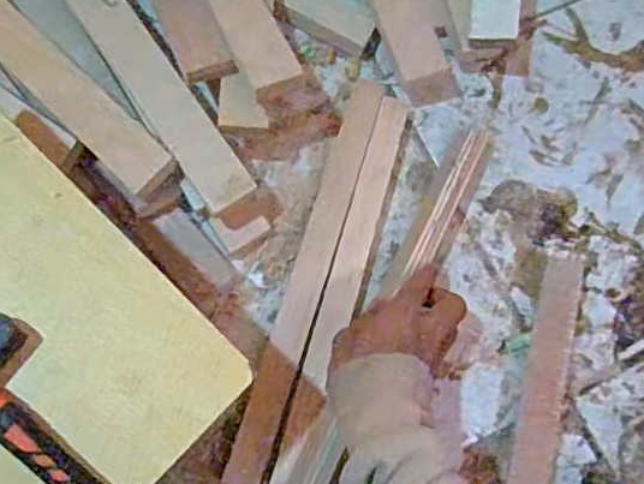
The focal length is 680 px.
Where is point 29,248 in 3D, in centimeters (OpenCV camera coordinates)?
(-17.9, 0.4, 40.7)

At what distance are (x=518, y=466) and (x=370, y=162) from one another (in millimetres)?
257

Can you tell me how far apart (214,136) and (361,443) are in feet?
0.83

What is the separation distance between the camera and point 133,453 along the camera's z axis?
38.3 cm

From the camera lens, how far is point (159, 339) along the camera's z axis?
401 mm

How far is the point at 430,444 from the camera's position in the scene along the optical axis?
1.271 feet

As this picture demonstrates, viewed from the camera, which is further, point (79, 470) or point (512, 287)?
point (512, 287)

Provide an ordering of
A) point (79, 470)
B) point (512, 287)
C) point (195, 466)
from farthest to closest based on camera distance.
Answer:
point (512, 287), point (195, 466), point (79, 470)

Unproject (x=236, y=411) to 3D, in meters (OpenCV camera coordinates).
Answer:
(-0.065, 0.126, 0.513)

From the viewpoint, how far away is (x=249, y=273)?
0.55 metres

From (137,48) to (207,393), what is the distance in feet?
0.96

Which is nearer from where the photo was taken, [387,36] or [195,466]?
[195,466]

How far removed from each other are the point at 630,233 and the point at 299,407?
31.3 centimetres

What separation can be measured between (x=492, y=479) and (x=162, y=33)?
1.411ft

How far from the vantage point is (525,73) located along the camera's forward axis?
2.022ft

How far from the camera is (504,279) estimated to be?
0.57 m

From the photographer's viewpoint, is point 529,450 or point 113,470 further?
point 529,450

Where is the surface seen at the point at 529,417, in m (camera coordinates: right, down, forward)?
(0.153, 0.129, 0.524)

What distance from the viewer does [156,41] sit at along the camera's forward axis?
53.5 centimetres

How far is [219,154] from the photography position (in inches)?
20.38

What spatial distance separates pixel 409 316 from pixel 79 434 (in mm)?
224

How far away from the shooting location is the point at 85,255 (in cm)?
40.8

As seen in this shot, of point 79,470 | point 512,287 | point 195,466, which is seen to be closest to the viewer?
point 79,470
